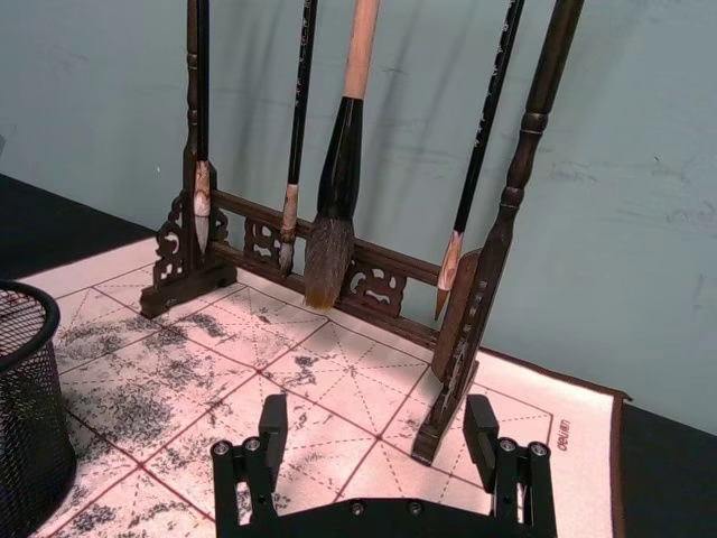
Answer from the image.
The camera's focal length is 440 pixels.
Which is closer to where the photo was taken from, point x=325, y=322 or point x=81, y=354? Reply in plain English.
Looks like point x=81, y=354.
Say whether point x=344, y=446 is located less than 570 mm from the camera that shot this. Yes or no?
Yes.
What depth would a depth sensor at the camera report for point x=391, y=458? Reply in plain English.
About 272 mm.
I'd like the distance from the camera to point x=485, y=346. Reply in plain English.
That's 409 mm.
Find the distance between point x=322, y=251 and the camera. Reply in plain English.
It's roughly 286 mm from the lens.
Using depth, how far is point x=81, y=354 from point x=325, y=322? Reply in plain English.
Around 193 mm, point to point.
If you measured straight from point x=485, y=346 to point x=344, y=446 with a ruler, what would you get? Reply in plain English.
188 mm or so.
